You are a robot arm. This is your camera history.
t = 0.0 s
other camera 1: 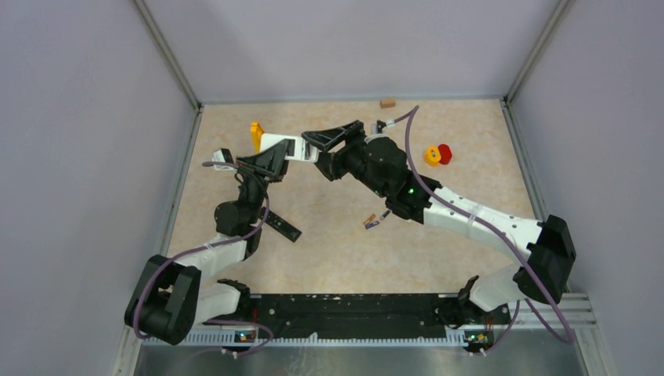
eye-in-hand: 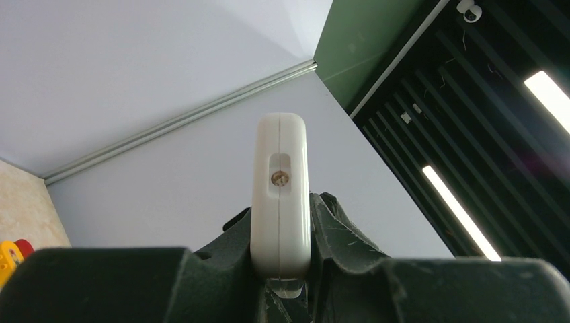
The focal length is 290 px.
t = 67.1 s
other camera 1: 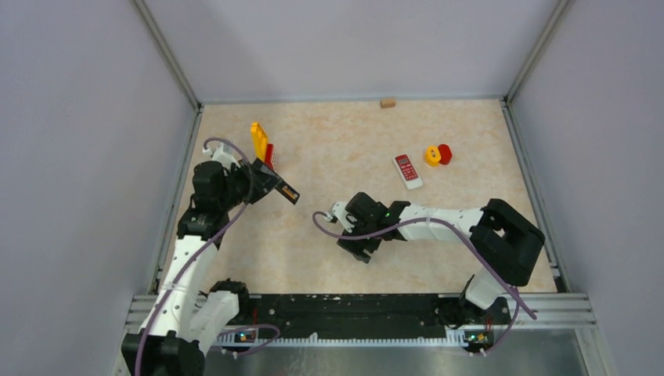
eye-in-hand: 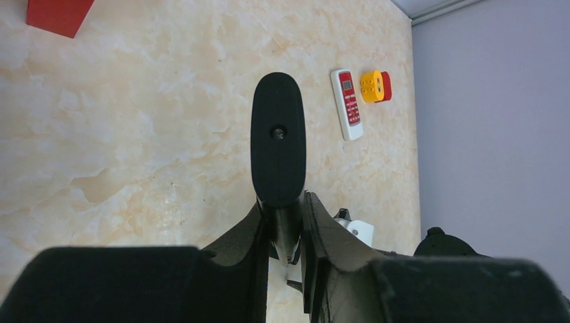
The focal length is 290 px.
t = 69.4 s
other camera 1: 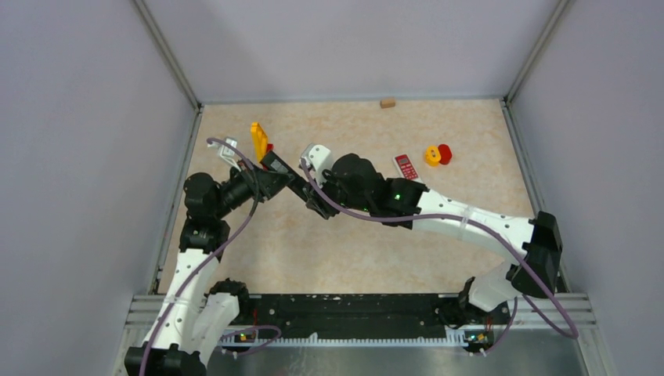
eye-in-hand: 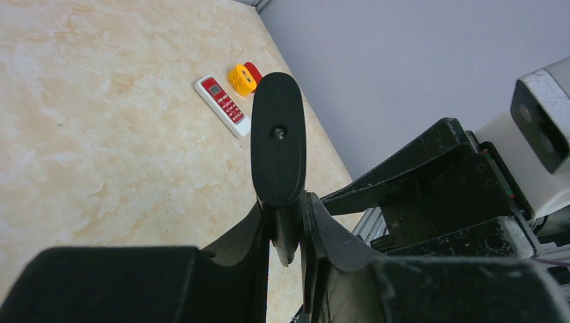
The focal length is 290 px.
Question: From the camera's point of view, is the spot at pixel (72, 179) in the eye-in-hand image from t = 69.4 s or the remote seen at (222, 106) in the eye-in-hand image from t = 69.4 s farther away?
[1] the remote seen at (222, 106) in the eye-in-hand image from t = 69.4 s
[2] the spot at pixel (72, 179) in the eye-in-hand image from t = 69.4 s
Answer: 1

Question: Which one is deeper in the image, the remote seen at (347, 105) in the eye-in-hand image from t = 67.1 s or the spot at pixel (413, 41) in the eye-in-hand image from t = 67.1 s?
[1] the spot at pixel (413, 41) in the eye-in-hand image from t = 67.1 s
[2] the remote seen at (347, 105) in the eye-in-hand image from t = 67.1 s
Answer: 1

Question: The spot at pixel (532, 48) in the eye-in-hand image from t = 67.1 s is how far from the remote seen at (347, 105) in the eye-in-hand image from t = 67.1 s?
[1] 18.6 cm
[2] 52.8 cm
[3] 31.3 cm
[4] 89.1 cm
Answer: 2

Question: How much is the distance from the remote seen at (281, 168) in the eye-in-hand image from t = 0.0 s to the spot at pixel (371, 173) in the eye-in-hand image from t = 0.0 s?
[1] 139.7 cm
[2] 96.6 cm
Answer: 2

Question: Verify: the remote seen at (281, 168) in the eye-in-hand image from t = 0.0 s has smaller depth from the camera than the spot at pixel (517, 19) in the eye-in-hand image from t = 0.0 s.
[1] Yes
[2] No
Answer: 1

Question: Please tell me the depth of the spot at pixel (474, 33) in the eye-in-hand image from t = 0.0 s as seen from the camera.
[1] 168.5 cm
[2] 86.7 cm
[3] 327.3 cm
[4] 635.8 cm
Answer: 1

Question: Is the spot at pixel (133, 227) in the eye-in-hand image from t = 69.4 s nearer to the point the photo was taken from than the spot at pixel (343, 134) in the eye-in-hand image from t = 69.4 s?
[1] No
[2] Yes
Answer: 2

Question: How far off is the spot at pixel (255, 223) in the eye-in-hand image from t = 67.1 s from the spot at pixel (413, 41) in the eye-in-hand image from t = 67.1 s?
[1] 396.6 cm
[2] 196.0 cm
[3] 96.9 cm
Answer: 3

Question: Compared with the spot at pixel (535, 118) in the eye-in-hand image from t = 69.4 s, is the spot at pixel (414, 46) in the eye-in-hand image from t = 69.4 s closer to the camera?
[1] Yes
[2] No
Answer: 2

